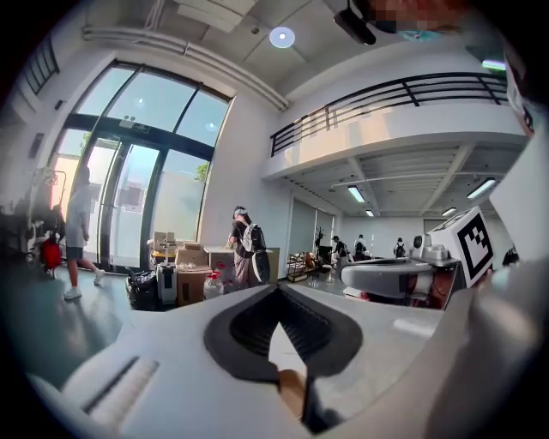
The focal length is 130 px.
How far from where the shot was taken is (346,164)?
7.196 feet

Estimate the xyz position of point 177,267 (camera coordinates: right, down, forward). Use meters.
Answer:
(-1.315, 0.604, 1.414)

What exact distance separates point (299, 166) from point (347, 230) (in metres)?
4.547

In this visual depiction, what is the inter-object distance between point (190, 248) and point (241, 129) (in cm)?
267.2

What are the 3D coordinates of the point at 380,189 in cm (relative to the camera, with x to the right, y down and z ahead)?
(278.3, -87.5, 286.3)

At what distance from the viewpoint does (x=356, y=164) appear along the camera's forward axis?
70.43 inches

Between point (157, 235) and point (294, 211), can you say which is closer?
point (157, 235)

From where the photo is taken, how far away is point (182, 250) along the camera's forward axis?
1636 millimetres

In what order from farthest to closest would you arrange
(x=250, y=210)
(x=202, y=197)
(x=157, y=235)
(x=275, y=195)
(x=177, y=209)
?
(x=275, y=195), (x=250, y=210), (x=202, y=197), (x=177, y=209), (x=157, y=235)

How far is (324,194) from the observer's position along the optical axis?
408.6 centimetres

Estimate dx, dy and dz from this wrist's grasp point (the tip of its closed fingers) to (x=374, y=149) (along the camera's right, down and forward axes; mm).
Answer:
(1269, -996, 1208)

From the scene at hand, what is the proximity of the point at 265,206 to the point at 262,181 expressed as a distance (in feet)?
1.944

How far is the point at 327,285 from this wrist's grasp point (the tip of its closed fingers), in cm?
386.4

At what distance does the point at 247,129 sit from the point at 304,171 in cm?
167.2

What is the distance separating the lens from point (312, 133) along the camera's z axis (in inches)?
86.64

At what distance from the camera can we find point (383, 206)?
406.4 centimetres

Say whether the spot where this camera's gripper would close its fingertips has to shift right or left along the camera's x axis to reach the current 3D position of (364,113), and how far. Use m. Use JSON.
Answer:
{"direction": "right", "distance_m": 1.406}

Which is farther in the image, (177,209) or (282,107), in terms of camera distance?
(282,107)

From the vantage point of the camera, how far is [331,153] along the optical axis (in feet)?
5.489

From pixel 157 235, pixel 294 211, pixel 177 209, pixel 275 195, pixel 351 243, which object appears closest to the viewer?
pixel 157 235

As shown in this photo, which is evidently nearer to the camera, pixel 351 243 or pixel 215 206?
pixel 215 206

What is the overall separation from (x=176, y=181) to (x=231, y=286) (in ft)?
6.988

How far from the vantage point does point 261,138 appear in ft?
9.448

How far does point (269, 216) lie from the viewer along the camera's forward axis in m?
3.096

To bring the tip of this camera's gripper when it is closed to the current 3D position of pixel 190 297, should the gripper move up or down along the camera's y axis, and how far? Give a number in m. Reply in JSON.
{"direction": "down", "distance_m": 0.920}

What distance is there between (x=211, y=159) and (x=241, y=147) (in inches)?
27.70

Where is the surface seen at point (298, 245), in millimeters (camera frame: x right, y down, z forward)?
(680, 759, 3993)
